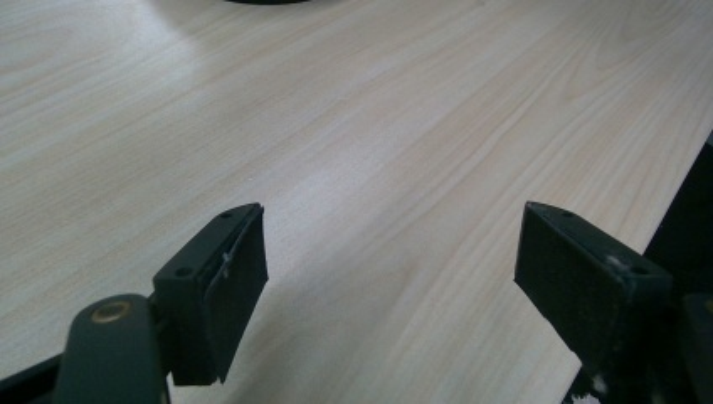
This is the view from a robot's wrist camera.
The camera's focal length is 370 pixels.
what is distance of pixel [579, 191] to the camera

~172 mm

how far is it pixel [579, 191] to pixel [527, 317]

~71 mm

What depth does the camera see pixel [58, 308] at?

~116 mm

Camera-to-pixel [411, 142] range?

~169 mm

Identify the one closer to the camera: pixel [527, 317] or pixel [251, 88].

pixel [527, 317]

